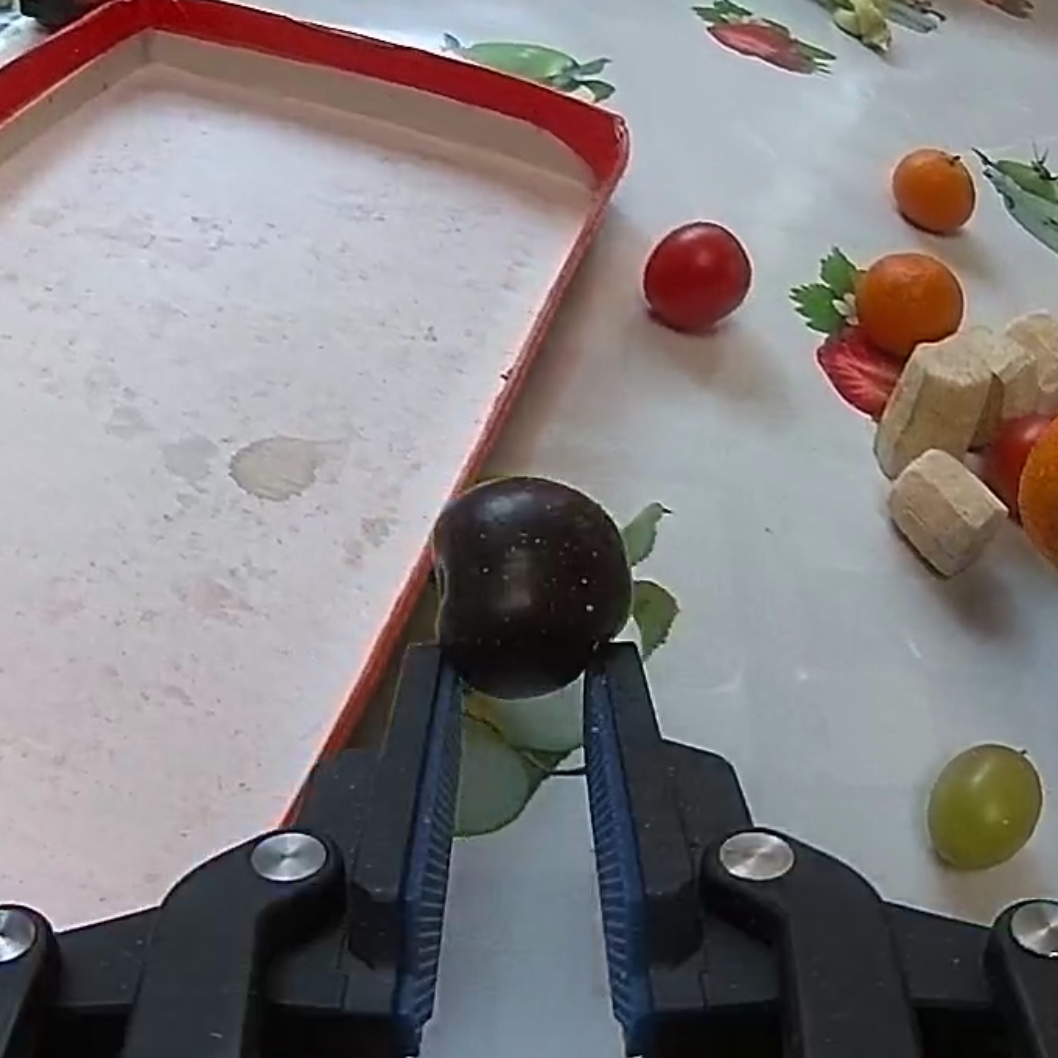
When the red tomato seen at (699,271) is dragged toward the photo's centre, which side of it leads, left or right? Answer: left
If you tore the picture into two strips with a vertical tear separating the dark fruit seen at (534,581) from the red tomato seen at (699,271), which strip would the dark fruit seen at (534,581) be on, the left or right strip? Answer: left
